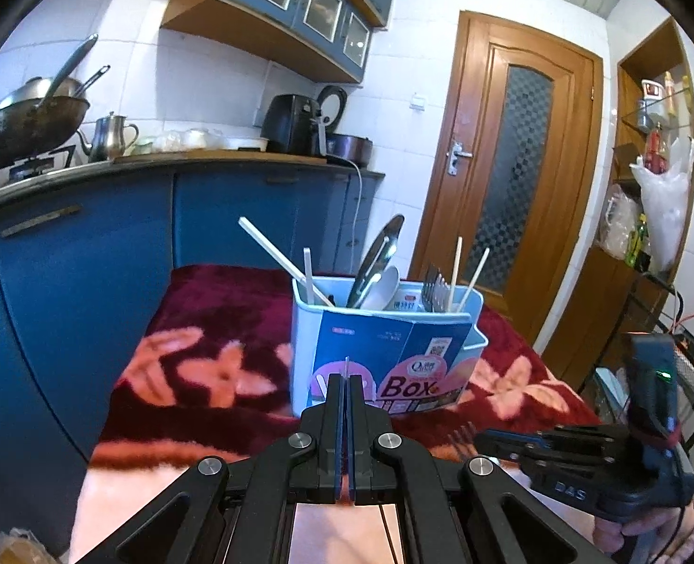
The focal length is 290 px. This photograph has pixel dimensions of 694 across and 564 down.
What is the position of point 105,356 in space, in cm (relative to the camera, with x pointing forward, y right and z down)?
(40.5, -47.3, 13.3)

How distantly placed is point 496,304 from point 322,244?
3.314ft

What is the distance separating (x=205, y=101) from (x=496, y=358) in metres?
1.272

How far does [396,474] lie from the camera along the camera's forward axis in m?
0.066

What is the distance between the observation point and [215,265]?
0.491m

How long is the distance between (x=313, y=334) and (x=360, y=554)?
0.534 ft

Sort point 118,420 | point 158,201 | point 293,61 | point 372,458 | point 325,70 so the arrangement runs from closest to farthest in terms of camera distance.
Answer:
point 372,458, point 118,420, point 158,201, point 293,61, point 325,70

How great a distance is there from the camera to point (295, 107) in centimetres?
101.4

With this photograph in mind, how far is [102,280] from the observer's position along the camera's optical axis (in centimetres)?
37.9

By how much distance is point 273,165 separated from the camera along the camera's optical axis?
736 millimetres

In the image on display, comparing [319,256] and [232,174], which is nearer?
[232,174]

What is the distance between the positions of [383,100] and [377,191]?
0.541m

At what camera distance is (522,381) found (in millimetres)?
350

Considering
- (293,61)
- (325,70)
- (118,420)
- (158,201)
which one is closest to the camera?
(118,420)

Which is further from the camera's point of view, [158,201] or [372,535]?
[158,201]

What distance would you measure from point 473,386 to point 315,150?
108.6 cm

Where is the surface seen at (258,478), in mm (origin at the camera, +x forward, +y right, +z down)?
(58, -22, 49)

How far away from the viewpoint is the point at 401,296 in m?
0.281

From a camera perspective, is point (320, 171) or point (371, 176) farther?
point (371, 176)

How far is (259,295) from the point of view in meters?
0.421

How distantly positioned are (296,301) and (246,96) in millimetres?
1308

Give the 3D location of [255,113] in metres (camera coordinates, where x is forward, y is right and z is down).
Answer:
(1.181, -0.434, -0.820)

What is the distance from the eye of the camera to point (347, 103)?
57.74 inches
